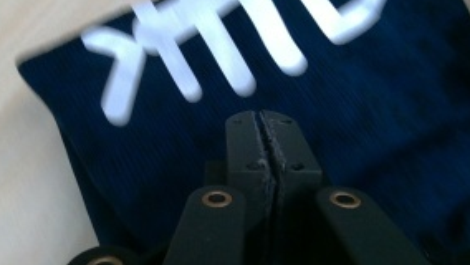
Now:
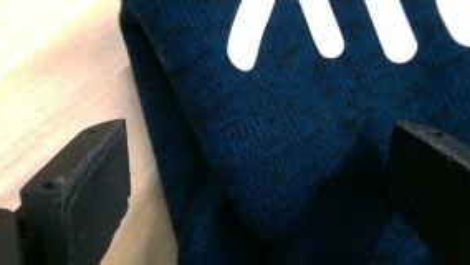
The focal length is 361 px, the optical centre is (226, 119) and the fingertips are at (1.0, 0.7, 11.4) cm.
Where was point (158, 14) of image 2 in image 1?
[49, 96]
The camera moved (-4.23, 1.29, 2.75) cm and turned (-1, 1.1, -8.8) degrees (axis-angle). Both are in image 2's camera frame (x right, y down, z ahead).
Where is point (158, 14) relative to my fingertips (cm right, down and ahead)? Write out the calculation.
In image 1: (49, 96)
Lens distortion: small
With the camera's turn undone = (49, 96) rotated by (1, -1.1, 8.8) degrees = (46, 62)
Disparity in x = 46 - 158 = -112 px
Pixels from centre = 46 - 226 = -180 px
Depth = (focal length * move right - pixels from centre * move ahead) / disparity = (361 * (-4.23) - (-180) * 2.75) / (-112) = (-1527.03 - (-495)) / (-112) = -1032.03 / (-112) = 9.2 cm
Right of the camera = (x - centre x) * depth / focal length = (158 - 226) * 9.2 / 361 = -1.7 cm
Down from the camera = (y - centre y) * depth / focal length = (14 - 119) * 9.2 / 361 = -2.7 cm
Offset = (right, down, depth) - fingertips = (-1.7, -2.7, 9.2) - (1.0, 0.7, 11.4) = (-2.7, -3.4, -2.2) cm
Between the fingers? no
